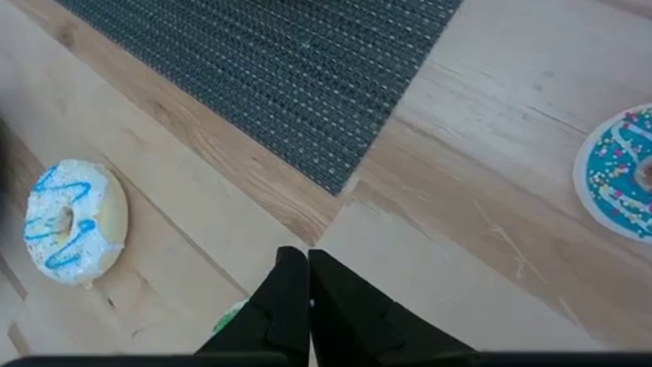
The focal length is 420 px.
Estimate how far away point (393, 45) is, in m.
0.20
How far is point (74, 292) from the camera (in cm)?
30.4
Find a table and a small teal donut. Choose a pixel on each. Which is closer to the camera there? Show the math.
Table: at (368, 265), depth: about 20.4 cm
Small teal donut: at (639, 169), depth: about 14.6 cm
Compare the depths: 14.6 < 20.4
Closer: small teal donut
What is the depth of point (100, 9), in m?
0.31
